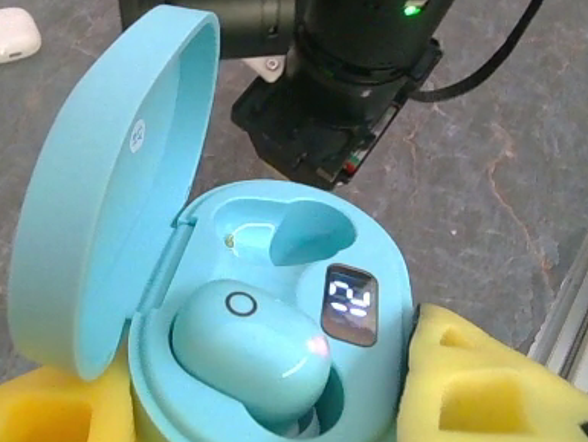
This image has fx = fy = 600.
Of the small display and the seated earbud, the more compact one in real life is the small display.
In this shot, the vertical image direction of the seated earbud with respect to the lid is down.
Relative to the charging case seen at (112, 254), the seated earbud is on the right in the image.
To place the small display at the charging case seen at (112, 254), the robot would have to move it horizontally to the left in the image.
